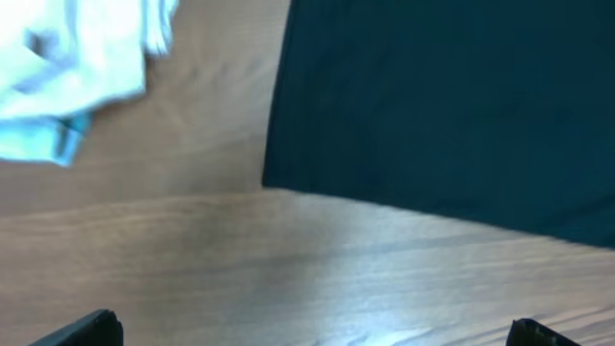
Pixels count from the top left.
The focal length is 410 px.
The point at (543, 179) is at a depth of 39.5 centimeters.
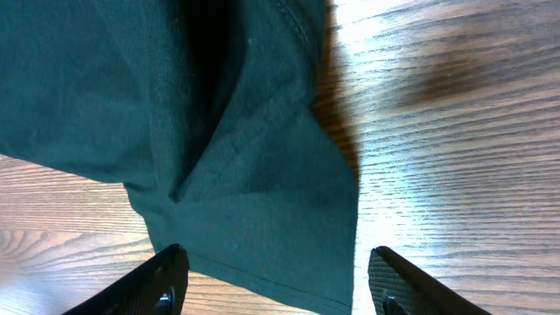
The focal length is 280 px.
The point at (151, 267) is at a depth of 7.4 centimeters.
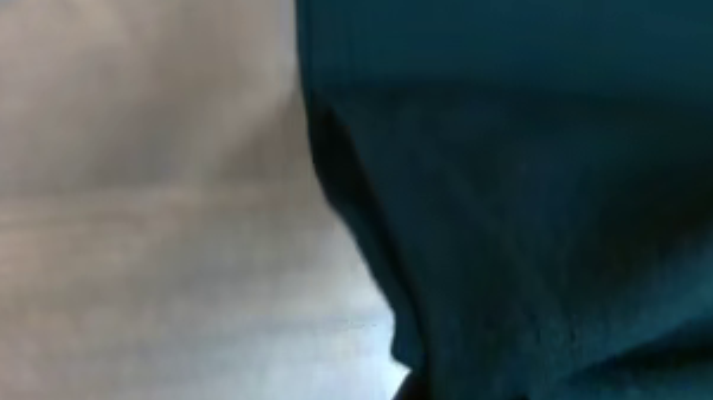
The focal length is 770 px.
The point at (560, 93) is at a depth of 35.1 centimeters.
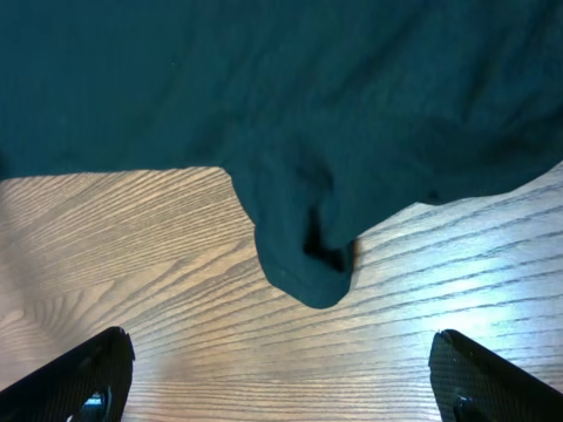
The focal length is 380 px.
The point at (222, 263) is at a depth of 29.0 centimeters.
